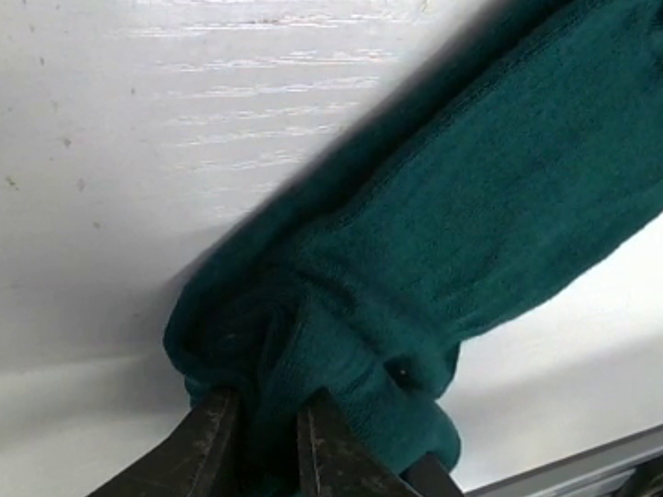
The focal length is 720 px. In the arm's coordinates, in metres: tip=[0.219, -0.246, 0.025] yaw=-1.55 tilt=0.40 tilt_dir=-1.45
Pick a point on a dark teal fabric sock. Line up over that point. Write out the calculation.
Dark teal fabric sock: pixel (612, 88)
Going straight down, the gripper lands at: (271, 395)
Error right in the picture ≈ 0.075 m
Error up in the picture ≈ 0.049 m
Picture right, in the arm's axes = (cos(yaw), sin(yaw)) = (cos(-1.55), sin(-1.55)) = (0.021, -1.000)
Picture up, in the arm's axes = (-sin(yaw), cos(yaw)) = (1.000, 0.021)
Move = error right × picture right + error up × picture up = 0.075 × (0.021, -1.000) + 0.049 × (1.000, 0.021) = (0.051, -0.074) m
New position = tip + move = (0.219, -0.246) + (0.051, -0.074) = (0.270, -0.320) m
Distance to move = √(0.051² + (-0.074)²) = 0.090 m
Lined up before moving (within 0.02 m)? 0.090 ≥ 0.02, so no
